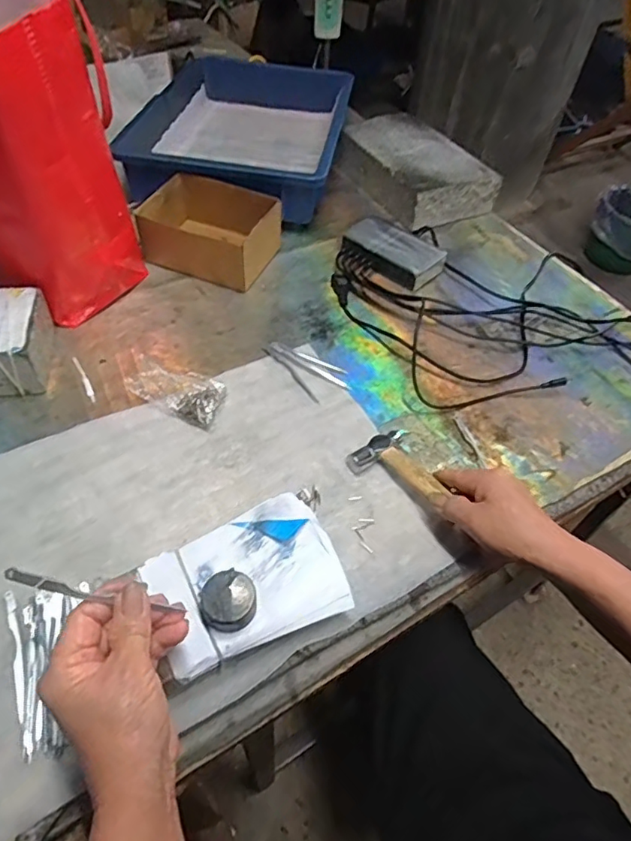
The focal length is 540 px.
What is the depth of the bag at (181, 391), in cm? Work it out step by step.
Edges: (134, 360), (224, 402)
True size ~ 10.4 cm
Apparent size = sqrt((224 - 134)**2 + (402 - 360)**2) = 99 px
Depth = focal length * true size / apparent size = 540 * 10.4 / 99 = 56.7 cm
